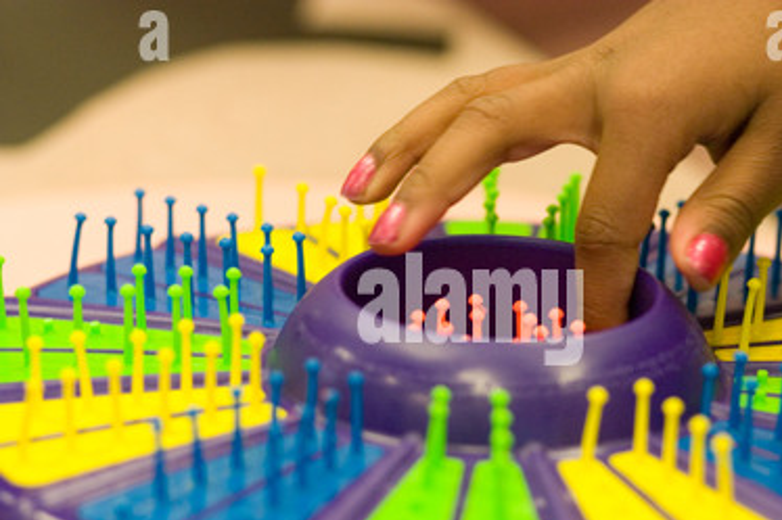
Give the true size of the purple game ring at 492,362 along its longest axis. -> Approximately 3.9 in
